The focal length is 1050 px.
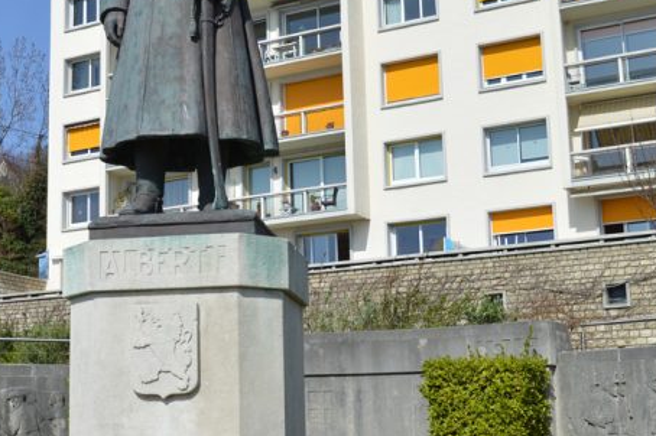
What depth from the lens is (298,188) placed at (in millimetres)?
35838

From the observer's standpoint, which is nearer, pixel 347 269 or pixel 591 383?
pixel 591 383

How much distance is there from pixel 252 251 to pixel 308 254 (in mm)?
28085

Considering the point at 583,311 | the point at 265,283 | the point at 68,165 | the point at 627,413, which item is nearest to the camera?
the point at 265,283

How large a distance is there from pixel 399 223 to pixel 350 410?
17509 mm

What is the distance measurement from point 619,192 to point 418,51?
7863 mm

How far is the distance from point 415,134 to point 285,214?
16.3 ft

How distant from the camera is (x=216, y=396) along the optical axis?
7057 millimetres

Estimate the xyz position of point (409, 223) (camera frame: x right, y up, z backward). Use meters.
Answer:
(2.49, -0.16, -33.45)

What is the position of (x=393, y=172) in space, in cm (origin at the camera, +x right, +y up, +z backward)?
(204, 144, -3418)

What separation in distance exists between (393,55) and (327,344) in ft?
64.8

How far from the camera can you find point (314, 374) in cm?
1651

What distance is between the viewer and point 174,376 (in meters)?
7.06

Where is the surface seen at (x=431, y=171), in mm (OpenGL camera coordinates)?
(3164, 1460, -33702)

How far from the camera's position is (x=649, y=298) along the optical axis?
26.9 meters

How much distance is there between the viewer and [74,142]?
39.5m

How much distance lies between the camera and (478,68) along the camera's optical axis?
1316 inches

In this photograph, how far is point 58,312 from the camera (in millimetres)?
31033

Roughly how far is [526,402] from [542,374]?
0.58 meters

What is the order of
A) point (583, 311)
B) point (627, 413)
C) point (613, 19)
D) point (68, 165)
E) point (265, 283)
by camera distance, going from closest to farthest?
1. point (265, 283)
2. point (627, 413)
3. point (583, 311)
4. point (613, 19)
5. point (68, 165)

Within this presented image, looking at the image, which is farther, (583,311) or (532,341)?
(583,311)

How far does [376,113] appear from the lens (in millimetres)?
34620

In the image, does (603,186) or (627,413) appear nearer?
(627,413)
